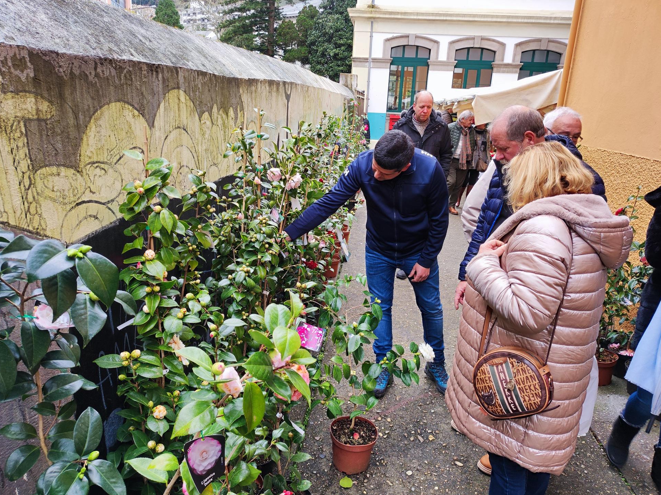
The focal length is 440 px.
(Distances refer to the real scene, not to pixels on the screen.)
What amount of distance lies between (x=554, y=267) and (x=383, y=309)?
5.51ft

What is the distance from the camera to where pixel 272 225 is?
237cm

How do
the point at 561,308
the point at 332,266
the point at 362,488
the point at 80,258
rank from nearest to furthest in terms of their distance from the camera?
the point at 80,258
the point at 561,308
the point at 362,488
the point at 332,266

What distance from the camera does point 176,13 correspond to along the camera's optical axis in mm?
25741

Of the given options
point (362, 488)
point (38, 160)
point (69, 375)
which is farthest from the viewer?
point (362, 488)

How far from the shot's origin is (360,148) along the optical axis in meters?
8.48

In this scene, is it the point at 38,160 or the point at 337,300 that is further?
the point at 337,300

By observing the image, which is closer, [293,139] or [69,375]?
[69,375]

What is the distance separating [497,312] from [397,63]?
2203cm

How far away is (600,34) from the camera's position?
4.83 metres

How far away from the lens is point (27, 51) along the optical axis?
1286 millimetres

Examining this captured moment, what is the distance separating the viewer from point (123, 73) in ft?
5.76

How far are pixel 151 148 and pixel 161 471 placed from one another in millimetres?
1476

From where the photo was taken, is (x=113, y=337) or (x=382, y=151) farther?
(x=382, y=151)

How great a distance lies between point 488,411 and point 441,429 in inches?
50.6

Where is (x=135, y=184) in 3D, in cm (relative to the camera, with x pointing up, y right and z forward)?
(20, -62, 140)

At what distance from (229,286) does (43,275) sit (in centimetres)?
131

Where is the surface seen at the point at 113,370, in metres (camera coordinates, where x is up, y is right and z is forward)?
(-0.53, -0.93, 1.87)

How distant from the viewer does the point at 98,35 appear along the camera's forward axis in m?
1.72

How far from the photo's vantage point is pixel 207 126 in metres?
2.67

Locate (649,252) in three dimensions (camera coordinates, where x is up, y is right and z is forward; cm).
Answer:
(-3, 176, 243)

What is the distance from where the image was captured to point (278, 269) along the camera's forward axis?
2.33 meters

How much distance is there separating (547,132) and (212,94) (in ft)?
6.81
